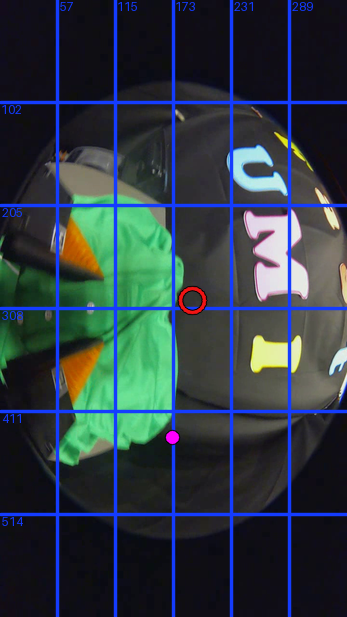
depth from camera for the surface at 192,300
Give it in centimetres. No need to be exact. 67
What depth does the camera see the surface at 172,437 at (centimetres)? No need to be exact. 56
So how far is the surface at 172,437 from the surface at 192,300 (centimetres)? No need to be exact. 65
